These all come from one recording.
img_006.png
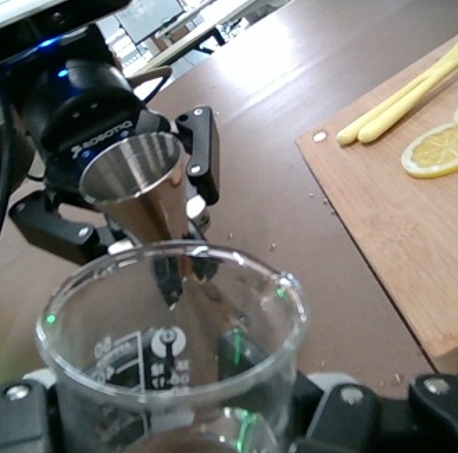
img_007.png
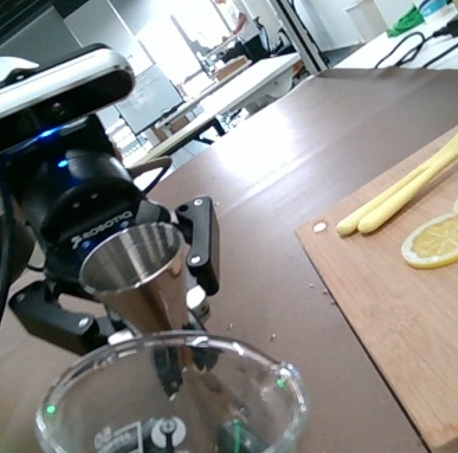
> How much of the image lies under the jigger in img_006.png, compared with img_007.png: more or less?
more
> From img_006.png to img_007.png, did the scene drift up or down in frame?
down
